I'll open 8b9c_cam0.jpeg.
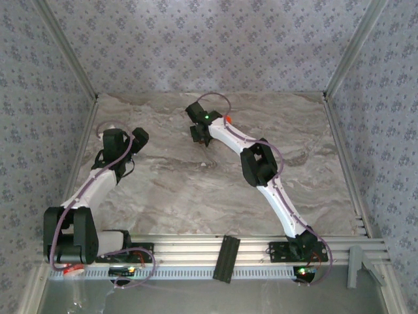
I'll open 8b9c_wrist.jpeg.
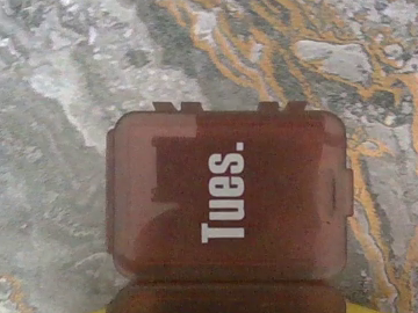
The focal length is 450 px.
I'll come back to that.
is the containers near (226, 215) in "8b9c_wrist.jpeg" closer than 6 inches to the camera Yes
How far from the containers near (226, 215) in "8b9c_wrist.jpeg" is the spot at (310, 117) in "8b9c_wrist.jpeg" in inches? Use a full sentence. The distance from the spot at (310, 117) in "8b9c_wrist.jpeg" to the containers near (226, 215) in "8b9c_wrist.jpeg" is 0.8 inches.
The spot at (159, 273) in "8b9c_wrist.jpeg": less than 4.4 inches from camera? Yes
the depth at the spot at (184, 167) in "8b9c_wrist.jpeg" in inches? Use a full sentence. The spot at (184, 167) in "8b9c_wrist.jpeg" sits 2.9 inches from the camera.
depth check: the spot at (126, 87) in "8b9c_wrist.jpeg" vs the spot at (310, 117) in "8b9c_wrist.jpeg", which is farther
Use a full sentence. In terms of distance to the camera, between the spot at (126, 87) in "8b9c_wrist.jpeg" and the spot at (310, 117) in "8b9c_wrist.jpeg" the larger belongs to the spot at (126, 87) in "8b9c_wrist.jpeg".
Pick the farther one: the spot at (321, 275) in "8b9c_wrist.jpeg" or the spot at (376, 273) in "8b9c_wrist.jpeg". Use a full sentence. When the spot at (321, 275) in "8b9c_wrist.jpeg" and the spot at (376, 273) in "8b9c_wrist.jpeg" are compared by camera distance, the farther is the spot at (376, 273) in "8b9c_wrist.jpeg".
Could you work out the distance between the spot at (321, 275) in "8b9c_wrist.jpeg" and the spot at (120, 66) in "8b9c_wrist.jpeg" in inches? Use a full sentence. The spot at (120, 66) in "8b9c_wrist.jpeg" lies at a distance from the spot at (321, 275) in "8b9c_wrist.jpeg" of about 2.4 inches.
